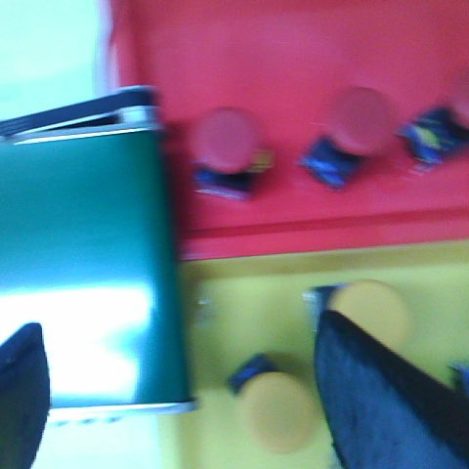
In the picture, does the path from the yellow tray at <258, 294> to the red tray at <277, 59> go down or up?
up
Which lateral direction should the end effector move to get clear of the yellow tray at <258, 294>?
left
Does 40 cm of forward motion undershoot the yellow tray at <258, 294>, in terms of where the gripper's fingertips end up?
Nope.
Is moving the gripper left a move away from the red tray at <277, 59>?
Yep.
